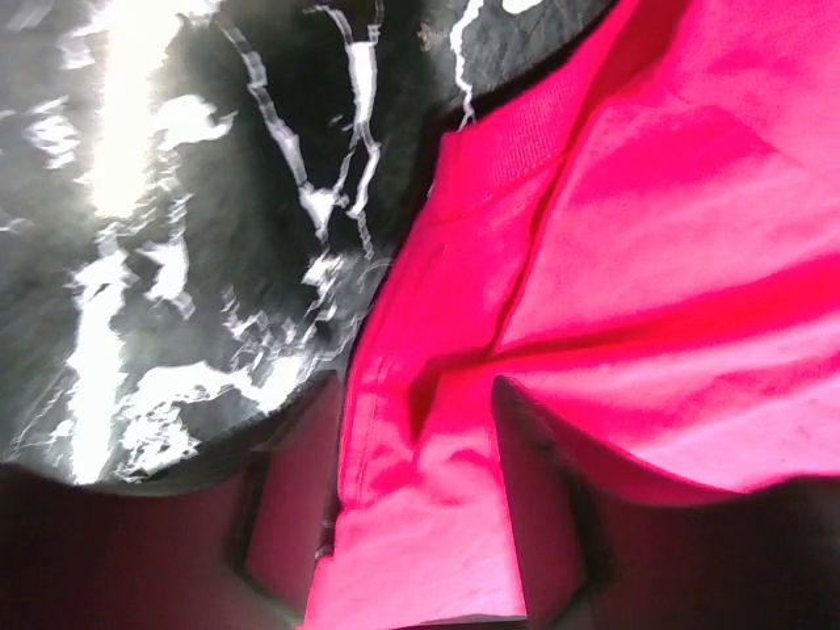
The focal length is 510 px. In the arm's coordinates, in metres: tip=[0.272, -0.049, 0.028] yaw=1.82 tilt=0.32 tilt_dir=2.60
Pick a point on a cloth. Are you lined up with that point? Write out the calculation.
Cloth: pixel (622, 250)
Going straight down, the gripper lands at: (409, 369)
Gap right in the picture ≈ 0.058 m
Gap up in the picture ≈ 0.038 m
Picture right, in the arm's axes = (cos(yaw), sin(yaw)) = (cos(1.82), sin(1.82)) = (-0.247, 0.969)
Picture up, in the arm's axes = (-sin(yaw), cos(yaw)) = (-0.969, -0.247)
Move = gap right × picture right + gap up × picture up = 0.058 × (-0.247, 0.969) + 0.038 × (-0.969, -0.247) = (-0.051, 0.047) m
New position = tip + move = (0.272, -0.049) + (-0.051, 0.047) = (0.221, -0.002) m
Distance to move = √((-0.051)² + 0.047²) = 0.069 m
Lined up (within 0.02 m)? 0.069 ≥ 0.02, so no
